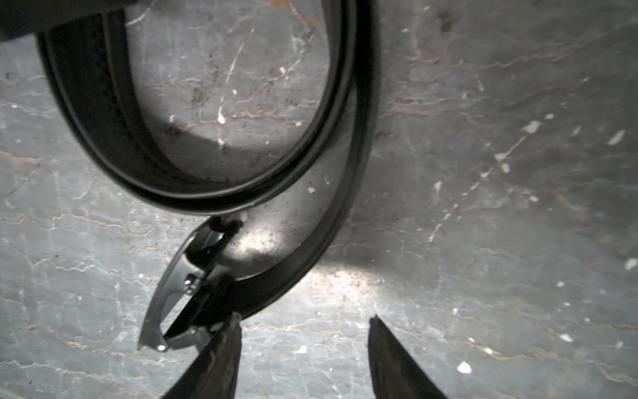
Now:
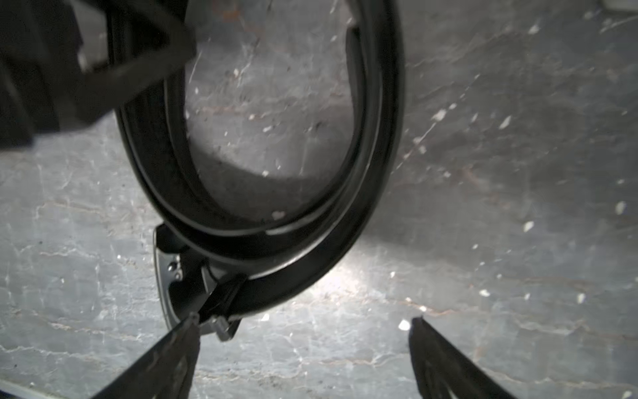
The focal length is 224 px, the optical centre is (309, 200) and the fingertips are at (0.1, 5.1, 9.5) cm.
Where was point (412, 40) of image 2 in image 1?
[505, 32]
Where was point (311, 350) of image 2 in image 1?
[352, 388]
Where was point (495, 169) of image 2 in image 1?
[596, 194]
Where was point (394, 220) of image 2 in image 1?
[462, 249]
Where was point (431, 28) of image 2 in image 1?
[533, 18]
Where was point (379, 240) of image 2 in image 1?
[442, 272]
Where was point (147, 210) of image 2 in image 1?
[173, 227]
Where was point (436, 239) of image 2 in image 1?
[512, 273]
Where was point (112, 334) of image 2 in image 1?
[132, 357]
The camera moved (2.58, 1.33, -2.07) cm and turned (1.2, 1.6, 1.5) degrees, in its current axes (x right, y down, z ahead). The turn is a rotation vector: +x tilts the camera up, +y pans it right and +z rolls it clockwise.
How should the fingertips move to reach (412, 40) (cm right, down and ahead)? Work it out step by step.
In image 1: (505, 32)
Lens distortion: small
Without the rotation = (505, 32) rotated by (-1.2, -1.6, -1.5) degrees = (487, 38)
Shift in x = 487 - 412 = 75 px
Pixels from centre = 487 - 309 = 178 px
Depth = (focal length * move right - pixels from centre * move ahead) / shift = (224 * 2.58 - 178 * (-2.07)) / 75 = (577.92 - (-368.46)) / 75 = 946.38 / 75 = 12.6 cm
Right of the camera: about 5.8 cm
Down from the camera: about -8.4 cm
Offset = (right, down, depth) - fingertips = (5.8, -8.4, 12.6) - (0.1, 5.1, 9.5) = (5.7, -13.5, 3.1) cm
If I closed now, would that point be between the fingertips? no
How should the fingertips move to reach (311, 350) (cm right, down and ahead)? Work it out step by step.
In image 1: (352, 388)
Lens distortion: small
Without the rotation = (352, 388) rotated by (-1.2, -1.6, -1.5) degrees = (351, 394)
Shift in y = 394 - 350 = 44 px
Pixels from centre = 394 - 200 = 194 px
Depth = (focal length * move down - pixels from centre * move ahead) / shift = (224 * 1.33 - 194 * (-2.07)) / 44 = (297.92 - (-401.58)) / 44 = 699.5 / 44 = 15.9 cm
Right of the camera: about 0.1 cm
Down from the camera: about 10.0 cm
Offset = (right, down, depth) - fingertips = (0.1, 10.0, 15.9) - (0.1, 5.1, 9.5) = (0.0, 4.9, 6.4) cm
If I closed now, would that point be between the fingertips? no
